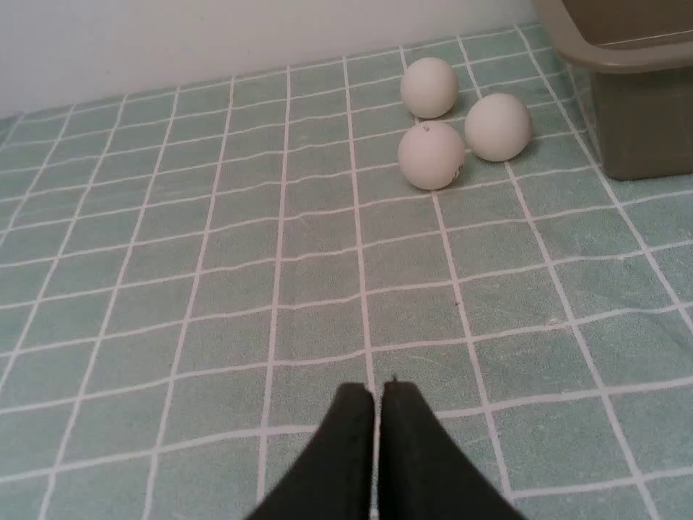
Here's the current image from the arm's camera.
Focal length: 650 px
Is the surface at (450, 312) more in the foreground than the surface at (444, 200)?

Yes

Is the surface at (680, 333) more in the foreground than the surface at (406, 206)?

Yes

Is the surface at (255, 117) more in the foreground than the surface at (670, 190)?

No

